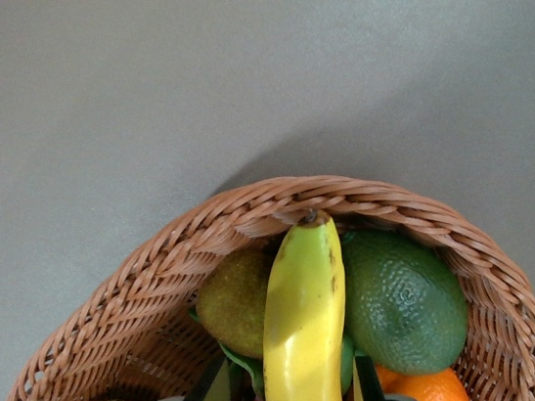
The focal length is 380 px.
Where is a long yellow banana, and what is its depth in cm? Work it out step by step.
Location: (301, 342)
Opposite edges: (263, 343), (342, 339)
Size in pixels = sqrt((342 - 263)**2 + (343 - 339)**2) = 79 px
True size ~ 3.3 cm
Distance = focal length * true size / size in pixels = 380 * 3.3 / 79 = 15.9 cm
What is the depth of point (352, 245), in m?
0.188
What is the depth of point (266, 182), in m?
0.168
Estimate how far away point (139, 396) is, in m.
0.244
